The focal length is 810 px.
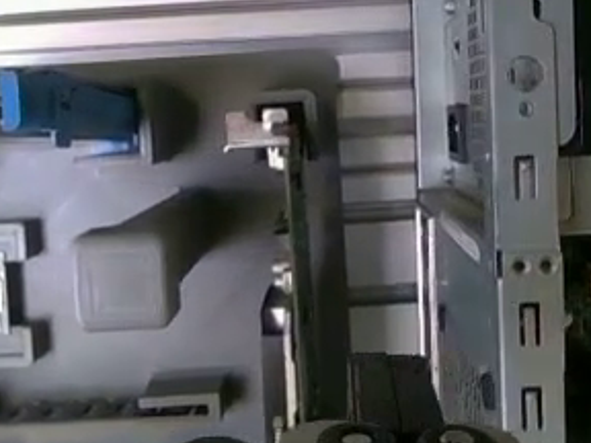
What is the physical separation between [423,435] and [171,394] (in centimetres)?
26.1

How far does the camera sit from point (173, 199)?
0.34m

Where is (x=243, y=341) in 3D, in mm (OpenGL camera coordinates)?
(-24, -54, -382)

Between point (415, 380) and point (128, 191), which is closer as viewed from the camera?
point (415, 380)

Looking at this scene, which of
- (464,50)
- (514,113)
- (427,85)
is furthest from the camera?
(427,85)

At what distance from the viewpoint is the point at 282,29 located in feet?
1.22

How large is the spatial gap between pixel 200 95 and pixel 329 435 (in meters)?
0.27

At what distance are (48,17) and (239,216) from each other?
0.422 feet

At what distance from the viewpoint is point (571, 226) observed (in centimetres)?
22.2

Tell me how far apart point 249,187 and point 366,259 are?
6.4 cm

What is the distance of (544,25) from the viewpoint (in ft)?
0.66

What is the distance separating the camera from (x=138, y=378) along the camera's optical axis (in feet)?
1.27

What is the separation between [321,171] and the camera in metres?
0.38

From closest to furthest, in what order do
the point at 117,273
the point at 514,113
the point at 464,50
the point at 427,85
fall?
the point at 514,113 < the point at 117,273 < the point at 464,50 < the point at 427,85

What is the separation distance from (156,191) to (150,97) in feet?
0.17

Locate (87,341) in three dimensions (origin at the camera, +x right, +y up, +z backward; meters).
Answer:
(-0.095, -0.054, -0.385)

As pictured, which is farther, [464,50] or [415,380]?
[464,50]

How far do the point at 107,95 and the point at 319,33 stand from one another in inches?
4.48

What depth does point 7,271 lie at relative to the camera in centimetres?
38.2

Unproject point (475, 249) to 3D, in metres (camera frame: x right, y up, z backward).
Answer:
(0.052, -0.008, -0.237)

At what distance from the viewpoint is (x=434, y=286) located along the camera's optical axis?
12.84 inches

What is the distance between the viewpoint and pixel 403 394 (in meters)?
0.14
